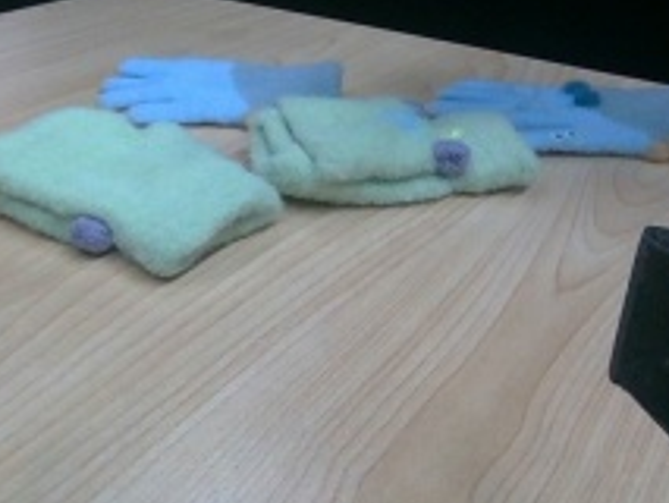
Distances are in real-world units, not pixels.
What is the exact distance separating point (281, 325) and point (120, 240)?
66 mm

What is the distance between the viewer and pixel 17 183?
23.8cm

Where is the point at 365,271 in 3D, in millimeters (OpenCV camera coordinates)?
(10, 7, 238)

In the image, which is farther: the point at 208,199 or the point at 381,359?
the point at 208,199

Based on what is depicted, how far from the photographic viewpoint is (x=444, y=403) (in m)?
0.188

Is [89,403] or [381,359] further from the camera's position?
[381,359]

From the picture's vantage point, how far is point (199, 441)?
16.8cm

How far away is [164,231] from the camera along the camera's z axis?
22.5 cm

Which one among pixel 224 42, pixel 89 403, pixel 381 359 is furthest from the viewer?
pixel 224 42

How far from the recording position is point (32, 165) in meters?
0.244

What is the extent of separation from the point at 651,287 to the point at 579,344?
12.9cm

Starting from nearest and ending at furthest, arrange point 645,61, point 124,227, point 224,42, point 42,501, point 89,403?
point 42,501 → point 89,403 → point 124,227 → point 224,42 → point 645,61

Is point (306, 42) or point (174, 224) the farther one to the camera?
point (306, 42)

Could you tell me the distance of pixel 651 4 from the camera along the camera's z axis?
55.4 cm

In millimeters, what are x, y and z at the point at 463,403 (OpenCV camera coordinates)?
(33, 40, 189)

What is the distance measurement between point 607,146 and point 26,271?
0.836ft

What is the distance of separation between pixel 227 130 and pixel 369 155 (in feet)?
0.316

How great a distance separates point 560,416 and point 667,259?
10.9 cm

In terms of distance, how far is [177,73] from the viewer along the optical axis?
0.368 m

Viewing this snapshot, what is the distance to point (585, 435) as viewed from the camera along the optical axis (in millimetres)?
184

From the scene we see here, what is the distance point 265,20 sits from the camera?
1.696 ft

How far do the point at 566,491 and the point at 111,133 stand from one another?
20.5 cm

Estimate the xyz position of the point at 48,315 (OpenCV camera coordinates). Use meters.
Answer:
(-0.089, 0.020, 0.203)
